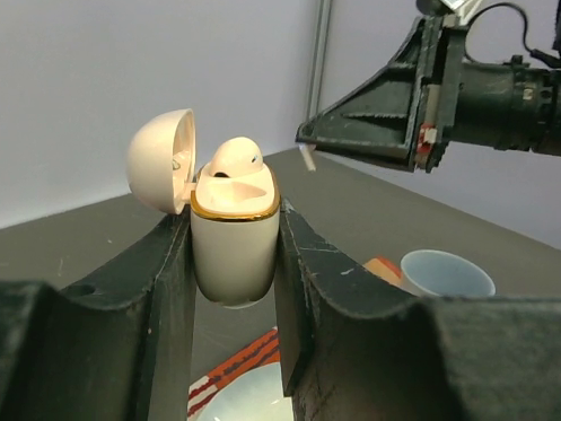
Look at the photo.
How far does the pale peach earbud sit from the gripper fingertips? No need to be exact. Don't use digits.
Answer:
One inch.
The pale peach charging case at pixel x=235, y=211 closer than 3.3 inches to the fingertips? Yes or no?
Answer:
Yes.
